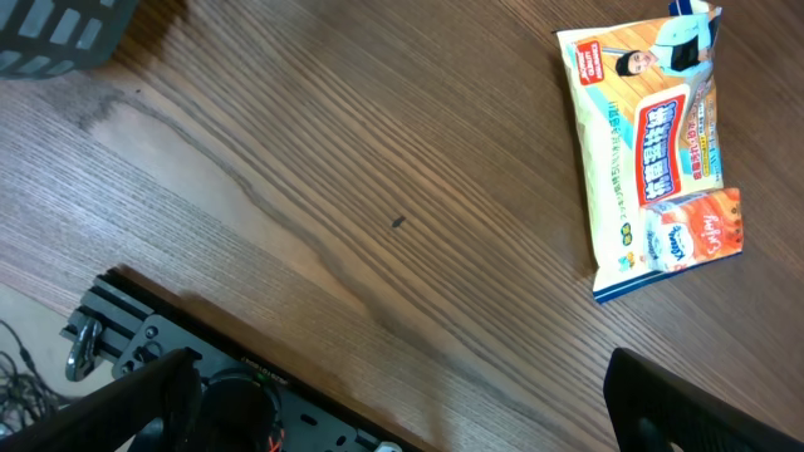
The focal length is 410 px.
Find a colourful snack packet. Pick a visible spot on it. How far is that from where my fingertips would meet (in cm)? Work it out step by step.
Where the fingertips would meet: pixel (399, 371), depth: about 9.5 cm
Colourful snack packet: pixel (694, 224), depth: about 31.4 cm
Ahead = object depth - fingertip depth = 31.4 - 9.5 = 21.9 cm
Right of the fingertips: about 22.7 cm
Down from the fingertips: about -3.6 cm
Straight-line distance = sqrt(ahead^2 + right^2 + down^2) = sqrt(21.9^2 + 22.7^2 + (-3.6)^2) = 31.7 cm
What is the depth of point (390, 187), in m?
0.338
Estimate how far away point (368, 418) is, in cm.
37.8
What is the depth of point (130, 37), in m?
0.299
